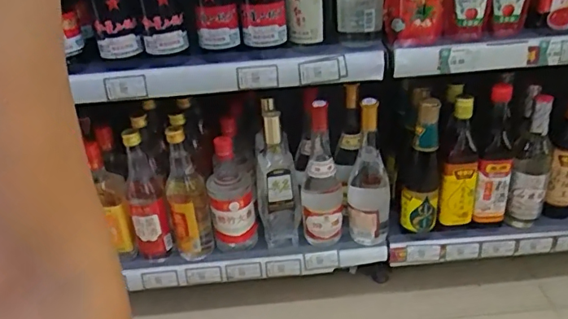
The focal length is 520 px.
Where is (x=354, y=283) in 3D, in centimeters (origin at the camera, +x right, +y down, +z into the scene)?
(13.9, 24.6, 102.3)

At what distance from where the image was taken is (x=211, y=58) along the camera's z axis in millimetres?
804

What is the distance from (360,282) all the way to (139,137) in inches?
20.13

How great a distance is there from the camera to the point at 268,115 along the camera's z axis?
0.814 meters

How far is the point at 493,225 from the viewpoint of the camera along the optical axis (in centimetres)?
94.4

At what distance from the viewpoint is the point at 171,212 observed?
87.6cm

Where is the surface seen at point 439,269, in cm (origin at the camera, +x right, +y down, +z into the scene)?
(31.1, 22.0, 102.9)

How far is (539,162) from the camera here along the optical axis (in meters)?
0.911

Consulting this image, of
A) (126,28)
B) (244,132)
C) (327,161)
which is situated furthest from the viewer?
(244,132)

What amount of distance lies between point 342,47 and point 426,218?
0.341m

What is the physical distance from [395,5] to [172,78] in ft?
1.193

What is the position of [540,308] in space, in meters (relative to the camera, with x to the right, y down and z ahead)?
(0.461, 0.268, 0.927)

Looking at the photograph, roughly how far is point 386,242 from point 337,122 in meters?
0.234

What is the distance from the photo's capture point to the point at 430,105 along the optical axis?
32.55 inches

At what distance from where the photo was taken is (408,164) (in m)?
1.009

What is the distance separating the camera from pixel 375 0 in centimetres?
79.3

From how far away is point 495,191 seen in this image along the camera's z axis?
903 millimetres

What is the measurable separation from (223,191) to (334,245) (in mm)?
225

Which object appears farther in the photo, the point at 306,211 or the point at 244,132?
the point at 244,132

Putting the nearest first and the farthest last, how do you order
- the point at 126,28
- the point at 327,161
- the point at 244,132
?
the point at 126,28 → the point at 327,161 → the point at 244,132

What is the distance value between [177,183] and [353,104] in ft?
1.089

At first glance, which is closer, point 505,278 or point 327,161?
point 327,161

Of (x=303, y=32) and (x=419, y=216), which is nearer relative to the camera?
(x=303, y=32)
